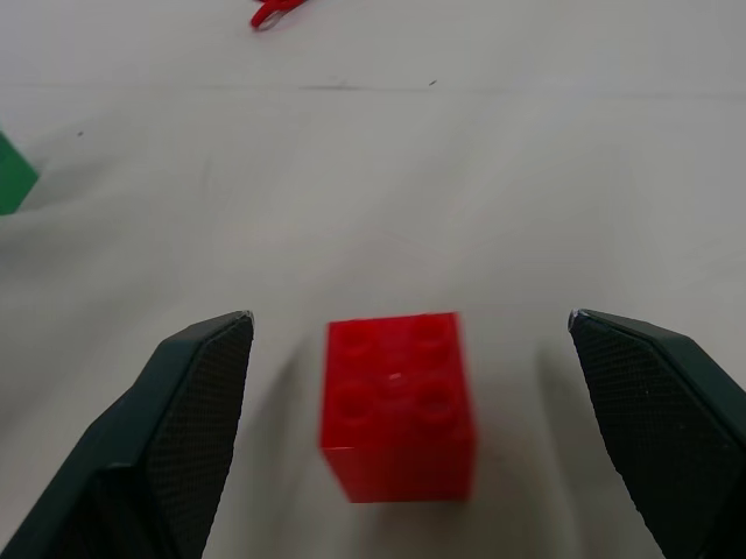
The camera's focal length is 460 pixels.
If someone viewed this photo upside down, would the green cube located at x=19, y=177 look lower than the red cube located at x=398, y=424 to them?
Yes.
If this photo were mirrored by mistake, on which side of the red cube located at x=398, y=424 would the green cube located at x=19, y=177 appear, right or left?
Right.
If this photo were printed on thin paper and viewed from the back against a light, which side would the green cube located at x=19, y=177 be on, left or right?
Right.
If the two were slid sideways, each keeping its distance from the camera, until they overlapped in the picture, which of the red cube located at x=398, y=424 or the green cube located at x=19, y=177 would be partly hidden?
The green cube.
